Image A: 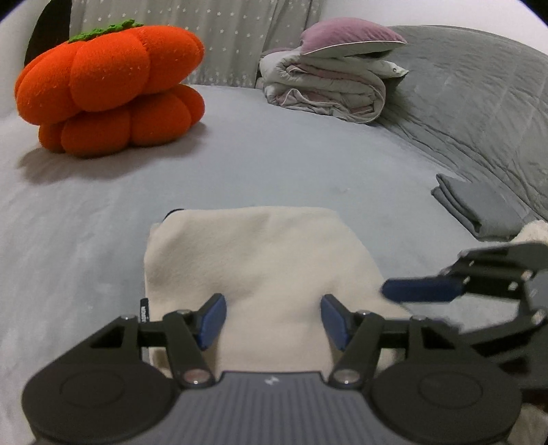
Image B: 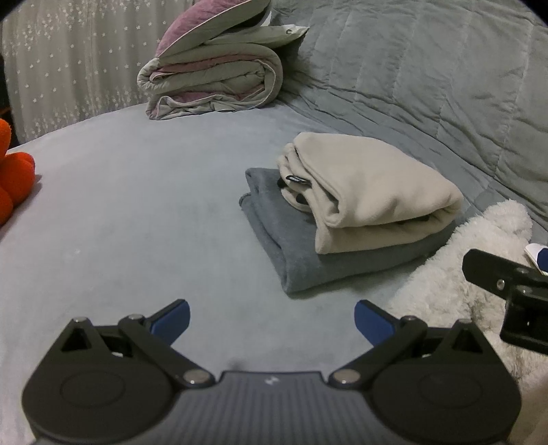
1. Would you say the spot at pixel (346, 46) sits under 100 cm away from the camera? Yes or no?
yes
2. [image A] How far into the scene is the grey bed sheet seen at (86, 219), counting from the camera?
22 cm
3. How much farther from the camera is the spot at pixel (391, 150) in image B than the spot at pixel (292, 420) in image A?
23 cm
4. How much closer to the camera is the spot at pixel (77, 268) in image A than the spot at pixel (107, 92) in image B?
144 cm
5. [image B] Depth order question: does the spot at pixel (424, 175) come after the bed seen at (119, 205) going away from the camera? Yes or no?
no
